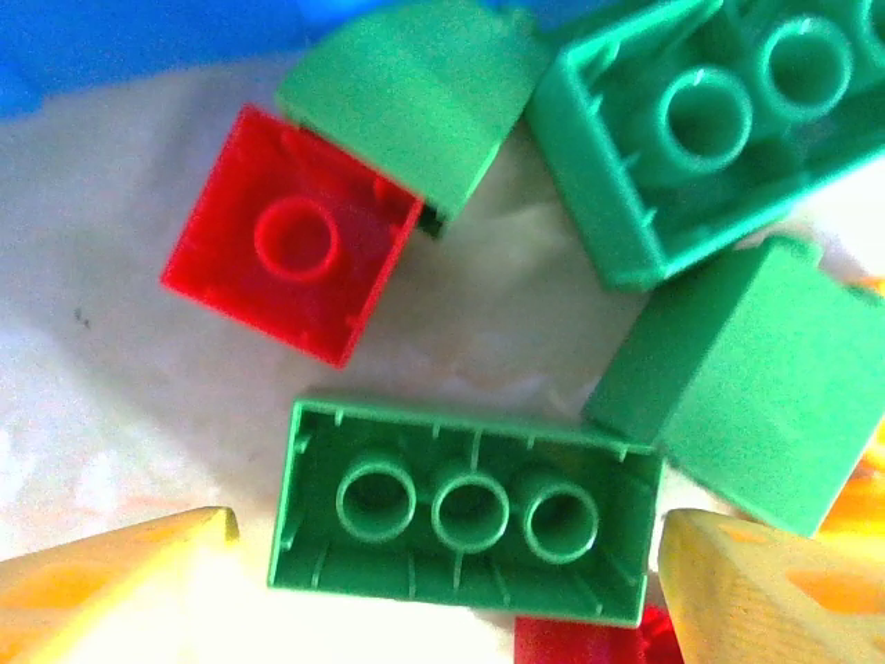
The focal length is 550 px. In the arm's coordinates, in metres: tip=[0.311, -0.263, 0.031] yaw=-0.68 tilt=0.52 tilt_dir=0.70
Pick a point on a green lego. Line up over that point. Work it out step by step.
Green lego: at (407, 504)
Spot straight below the gripper: (448, 501)
Offset right in the picture ≈ -0.007 m
Offset up in the picture ≈ 0.001 m
Picture right, in the arm's axes = (cos(yaw), sin(yaw)) = (cos(-0.68), sin(-0.68)) = (0.778, -0.629)
Picture up, in the arm's axes = (-sin(yaw), cos(yaw)) = (0.629, 0.778)
Move = offset right · picture right + offset up · picture up = -0.007 · (0.778, -0.629) + 0.001 · (0.629, 0.778) = (-0.005, 0.005) m
Goal = tip + move = (0.311, -0.263) + (-0.005, 0.005) = (0.306, -0.258) m
Distance to move = √((-0.005)² + 0.005²) = 0.007 m
Lined up already (within 0.02 m)? 0.007 < 0.02, so yes
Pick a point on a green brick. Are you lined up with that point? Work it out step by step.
Green brick: at (419, 86)
Spot straight below the gripper: (448, 501)
Offset right in the picture ≈ -0.006 m
Offset up in the picture ≈ 0.066 m
Picture right, in the arm's axes = (cos(yaw), sin(yaw)) = (cos(-0.68), sin(-0.68)) = (0.778, -0.629)
Picture up, in the arm's axes = (-sin(yaw), cos(yaw)) = (0.629, 0.778)
Move = offset right · picture right + offset up · picture up = -0.006 · (0.778, -0.629) + 0.066 · (0.629, 0.778) = (0.037, 0.055) m
Goal = tip + move = (0.311, -0.263) + (0.037, 0.055) = (0.348, -0.208) m
Distance to move = √(0.037² + 0.055²) = 0.066 m
Lined up (within 0.02 m)? 0.066 ≥ 0.02, so no
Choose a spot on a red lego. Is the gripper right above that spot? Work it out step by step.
Red lego: at (296, 234)
Spot straight below the gripper: (448, 501)
Offset right in the picture ≈ -0.026 m
Offset up in the picture ≈ 0.046 m
Picture right, in the arm's axes = (cos(yaw), sin(yaw)) = (cos(-0.68), sin(-0.68)) = (0.778, -0.629)
Picture up, in the arm's axes = (-sin(yaw), cos(yaw)) = (0.629, 0.778)
Move = offset right · picture right + offset up · picture up = -0.026 · (0.778, -0.629) + 0.046 · (0.629, 0.778) = (0.009, 0.052) m
Goal = tip + move = (0.311, -0.263) + (0.009, 0.052) = (0.320, -0.211) m
Distance to move = √(0.009² + 0.052²) = 0.053 m
Lined up (within 0.02 m)? 0.053 ≥ 0.02, so no
